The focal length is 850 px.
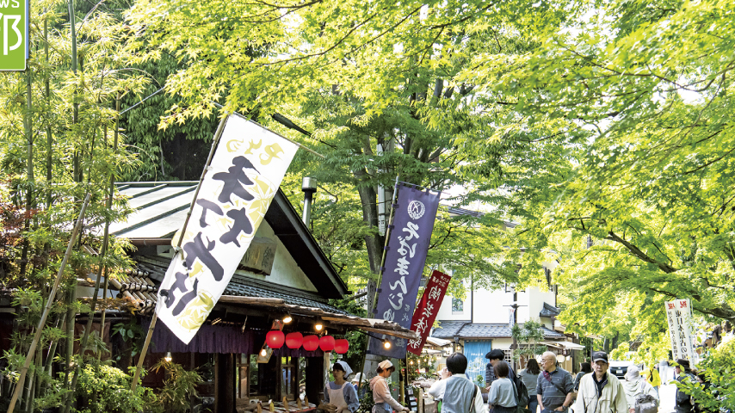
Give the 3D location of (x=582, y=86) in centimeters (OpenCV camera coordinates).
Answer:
(206, -115, 809)

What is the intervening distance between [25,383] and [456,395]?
5459 mm

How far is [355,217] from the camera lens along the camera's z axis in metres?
21.5

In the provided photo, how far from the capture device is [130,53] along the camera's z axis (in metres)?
9.00

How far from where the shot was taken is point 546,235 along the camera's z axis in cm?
896

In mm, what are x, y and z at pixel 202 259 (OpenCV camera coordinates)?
(-1620, 528, 8529)

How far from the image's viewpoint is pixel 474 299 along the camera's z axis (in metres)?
51.2

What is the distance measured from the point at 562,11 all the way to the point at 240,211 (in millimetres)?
3846

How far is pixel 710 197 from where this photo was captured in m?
8.80

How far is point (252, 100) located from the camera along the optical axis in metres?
10.2

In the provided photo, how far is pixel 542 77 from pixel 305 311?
236 inches

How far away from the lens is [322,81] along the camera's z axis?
10534mm

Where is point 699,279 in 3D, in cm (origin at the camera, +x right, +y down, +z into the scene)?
(837, 183, 2089)

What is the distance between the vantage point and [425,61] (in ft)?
32.6

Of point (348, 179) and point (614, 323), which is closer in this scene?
point (348, 179)

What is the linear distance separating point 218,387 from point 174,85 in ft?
18.3

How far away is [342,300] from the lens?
62.8ft

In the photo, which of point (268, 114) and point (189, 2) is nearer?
point (189, 2)

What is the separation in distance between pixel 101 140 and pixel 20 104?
33.7 inches

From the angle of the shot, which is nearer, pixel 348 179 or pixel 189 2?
pixel 189 2

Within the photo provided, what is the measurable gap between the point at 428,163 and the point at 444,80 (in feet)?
6.63

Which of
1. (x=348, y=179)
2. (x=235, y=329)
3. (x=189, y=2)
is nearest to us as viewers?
(x=189, y=2)

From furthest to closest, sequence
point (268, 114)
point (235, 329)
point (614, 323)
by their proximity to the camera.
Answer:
point (614, 323) > point (235, 329) > point (268, 114)
